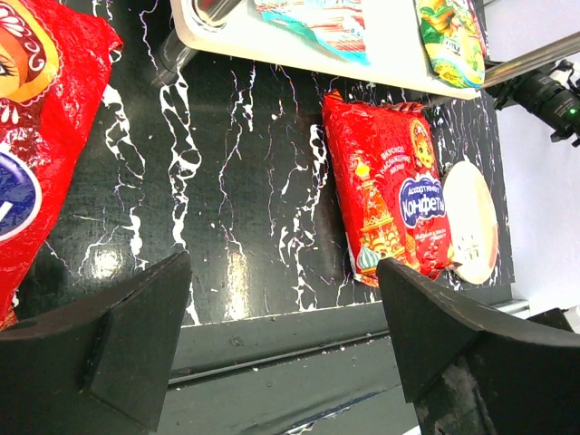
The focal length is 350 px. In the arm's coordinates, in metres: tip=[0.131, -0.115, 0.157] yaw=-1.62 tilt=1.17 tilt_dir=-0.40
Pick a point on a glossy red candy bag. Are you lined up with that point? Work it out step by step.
Glossy red candy bag: pixel (55, 47)
Going straight down, the gripper lands at: (159, 272)
Gap right in the picture ≈ -0.085 m
Gap up in the picture ≈ 0.121 m
Picture right, in the arm's axes = (cos(yaw), sin(yaw)) = (cos(-1.62), sin(-1.62)) = (-0.049, -0.999)
Picture up, in the arm's axes = (-sin(yaw), cos(yaw)) = (0.999, -0.049)
Move = gap right × picture right + gap up × picture up = -0.085 × (-0.049, -0.999) + 0.121 × (0.999, -0.049) = (0.125, 0.079) m
Goal = tip + move = (0.131, -0.115) + (0.125, 0.079) = (0.256, -0.036) m
Distance to move = √(0.125² + 0.079²) = 0.148 m
Lined up (within 0.02 m)? 0.148 ≥ 0.02, so no
